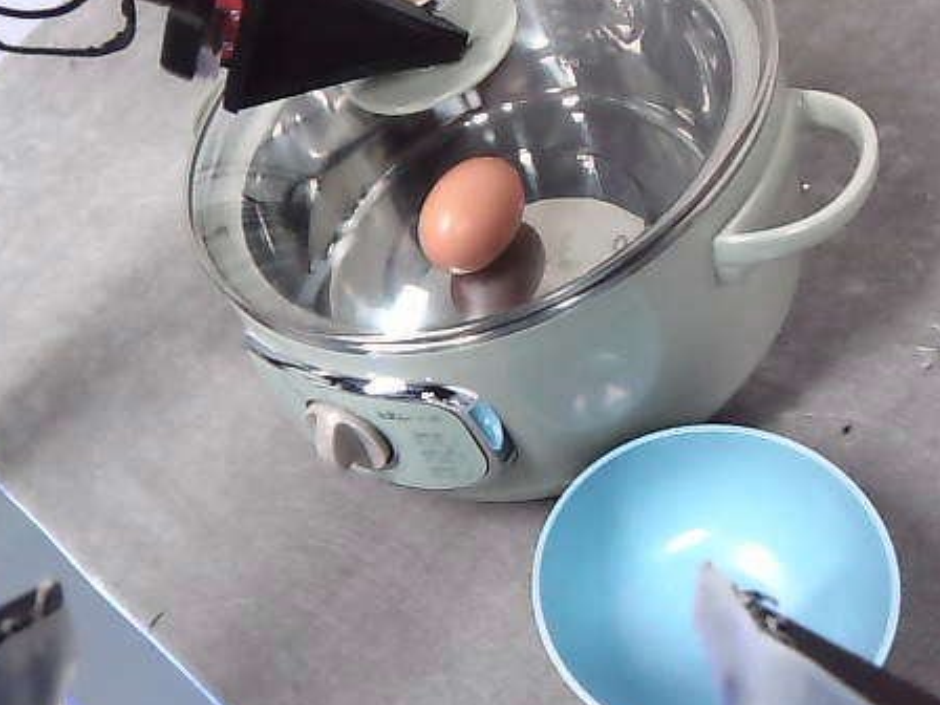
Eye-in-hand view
**Question:** how far forward along the tool axis is the brown egg at (x=473, y=212) relative to the finger tips
A rough figure will do.
**Answer:** 0.30m.

**Question:** Looking at the image, does the steamer at (x=586, y=345) sit to the right of the end effector?
**Answer:** Yes.

**Question:** What two moves in the plane normal to the approach direction would put the TCP in line with the lid at (x=628, y=72)? A rough figure will do.
**Answer:** 0.10m to the right; 0.07m up.

**Question:** Where does the brown egg at (x=473, y=212) sit laterally compared with the fingertips? A rough figure will do.
**Answer:** 0.04m to the right.

